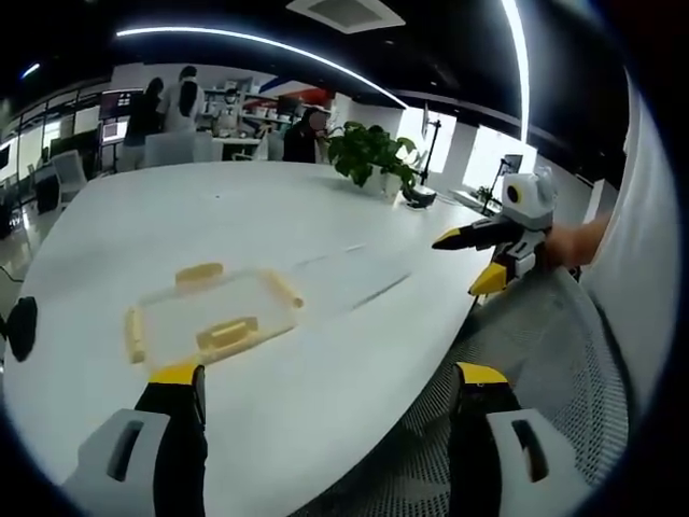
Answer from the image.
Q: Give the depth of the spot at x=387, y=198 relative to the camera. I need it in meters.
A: roughly 0.874 meters
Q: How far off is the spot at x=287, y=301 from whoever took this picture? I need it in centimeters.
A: roughly 27.1 centimeters
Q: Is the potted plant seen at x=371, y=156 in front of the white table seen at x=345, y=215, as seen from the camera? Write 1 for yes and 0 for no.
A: 0
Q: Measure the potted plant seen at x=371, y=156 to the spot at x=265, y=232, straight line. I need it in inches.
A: roughly 22.7 inches
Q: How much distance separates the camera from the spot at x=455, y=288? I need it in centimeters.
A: roughly 39.7 centimeters
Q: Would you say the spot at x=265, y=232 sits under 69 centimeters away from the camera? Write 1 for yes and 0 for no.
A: 1
